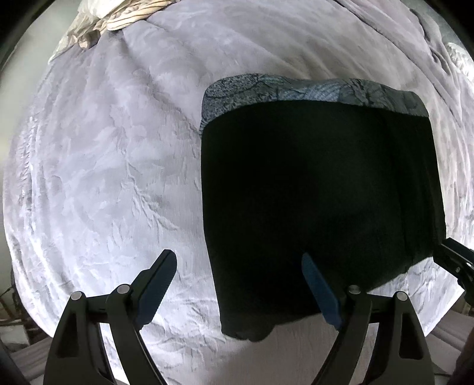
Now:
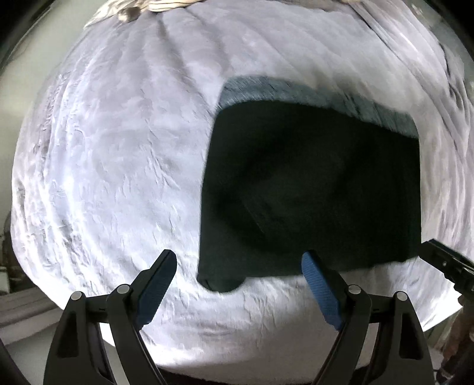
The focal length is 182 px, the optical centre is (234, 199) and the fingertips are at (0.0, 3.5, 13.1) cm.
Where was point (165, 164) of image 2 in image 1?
[154, 202]
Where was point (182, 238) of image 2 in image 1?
[194, 284]
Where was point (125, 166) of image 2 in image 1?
[111, 212]
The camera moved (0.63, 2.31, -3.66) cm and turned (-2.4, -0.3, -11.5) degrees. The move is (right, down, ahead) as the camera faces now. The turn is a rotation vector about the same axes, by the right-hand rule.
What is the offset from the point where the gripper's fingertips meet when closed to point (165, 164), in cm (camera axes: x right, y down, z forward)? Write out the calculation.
Match in image 1: (154, 202)
Lens distortion: too large to triangulate
Depth by eye ≈ 21.0 cm
Right of the camera ≈ -8.5 cm
Down from the camera ≈ -4.3 cm
From the fingertips = (right, down, depth) − fingertips = (-8.5, -4.3, 21.0) − (0.0, 3.5, 13.1) = (-8.5, -7.8, 7.9) cm
Would the fingertips close on that exact spot? no
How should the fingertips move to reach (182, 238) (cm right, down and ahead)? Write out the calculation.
Match in image 1: (194, 284)
Lens distortion: too large to triangulate
Depth by eye ≈ 20.1 cm
Right of the camera ≈ -6.0 cm
Down from the camera ≈ 4.6 cm
From the fingertips = (right, down, depth) − fingertips = (-6.0, 4.6, 20.1) − (0.0, 3.5, 13.1) = (-6.0, 1.1, 7.0) cm
Would the fingertips close on that exact spot? no
